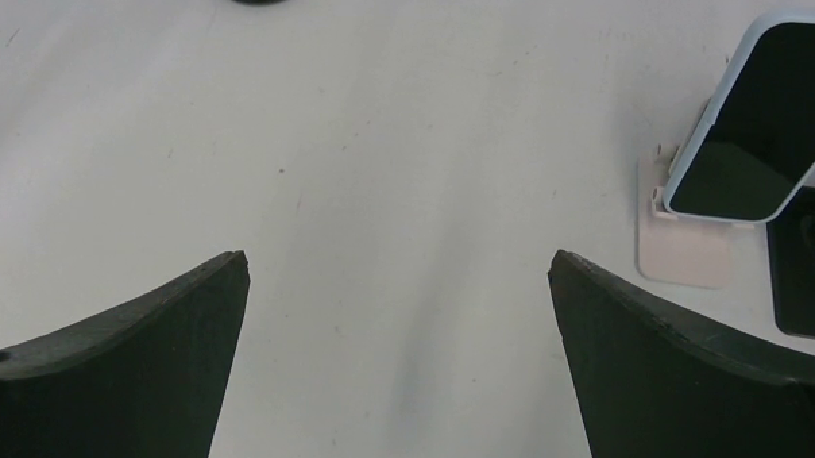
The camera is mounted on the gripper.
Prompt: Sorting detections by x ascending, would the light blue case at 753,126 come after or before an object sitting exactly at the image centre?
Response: After.

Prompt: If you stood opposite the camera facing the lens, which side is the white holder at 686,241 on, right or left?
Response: Left.

